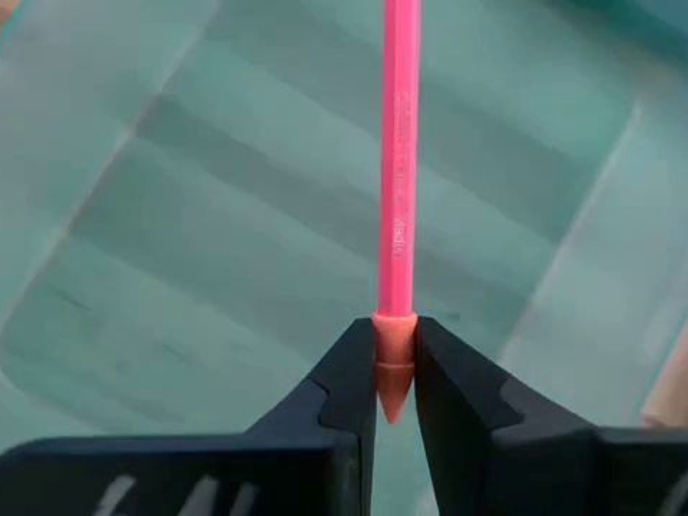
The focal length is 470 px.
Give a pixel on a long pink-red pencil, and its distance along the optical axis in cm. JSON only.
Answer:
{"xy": [399, 171], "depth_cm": 9.5}

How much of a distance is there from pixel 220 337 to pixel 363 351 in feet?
0.340

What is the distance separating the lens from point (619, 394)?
19.6 centimetres

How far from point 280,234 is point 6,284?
0.323 feet

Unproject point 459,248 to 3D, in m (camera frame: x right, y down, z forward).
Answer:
(0.047, -0.004, 0.189)

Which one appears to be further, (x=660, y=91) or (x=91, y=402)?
(x=660, y=91)

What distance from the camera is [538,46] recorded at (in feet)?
0.638

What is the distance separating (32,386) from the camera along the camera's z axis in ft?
0.549

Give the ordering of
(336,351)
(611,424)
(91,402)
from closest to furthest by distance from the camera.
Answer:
(336,351)
(91,402)
(611,424)

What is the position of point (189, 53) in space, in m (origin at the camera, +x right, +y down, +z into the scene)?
(-0.058, -0.078, 0.177)

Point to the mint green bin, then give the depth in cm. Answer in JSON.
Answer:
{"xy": [174, 258], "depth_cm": 17.5}

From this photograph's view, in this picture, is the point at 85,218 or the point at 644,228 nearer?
the point at 85,218

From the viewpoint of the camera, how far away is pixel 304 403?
0.067 m

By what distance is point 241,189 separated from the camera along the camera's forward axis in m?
0.179

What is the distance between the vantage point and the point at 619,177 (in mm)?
198

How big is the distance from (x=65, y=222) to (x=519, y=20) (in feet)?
0.648

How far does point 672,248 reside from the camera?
201 mm

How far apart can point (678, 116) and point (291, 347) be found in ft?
0.644

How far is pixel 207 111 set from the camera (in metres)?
0.178
